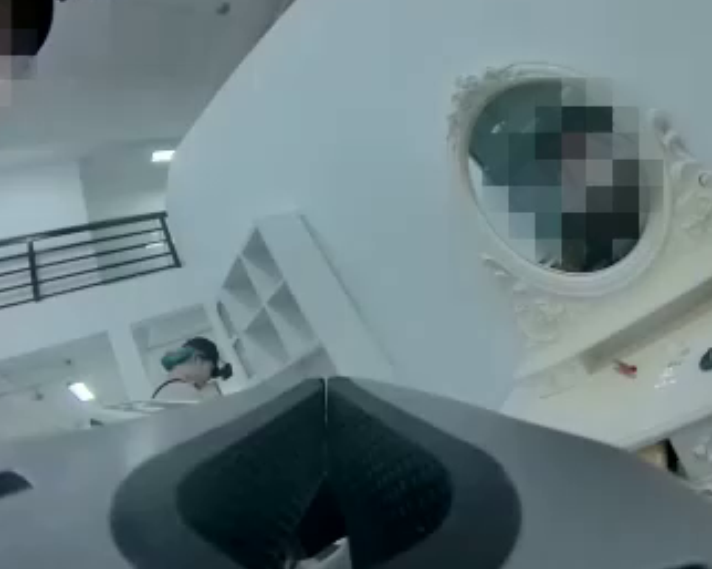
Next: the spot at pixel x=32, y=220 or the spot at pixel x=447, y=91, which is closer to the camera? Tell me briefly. The spot at pixel x=447, y=91.
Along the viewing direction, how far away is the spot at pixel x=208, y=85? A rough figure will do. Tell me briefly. Maybe 4.3m.
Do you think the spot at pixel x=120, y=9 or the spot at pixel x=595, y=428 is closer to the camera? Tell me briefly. The spot at pixel x=595, y=428, it seems.
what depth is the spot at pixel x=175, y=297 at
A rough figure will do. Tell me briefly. Approximately 3.4m.
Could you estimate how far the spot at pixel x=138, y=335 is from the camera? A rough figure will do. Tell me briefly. Somewhere near 3.1m.
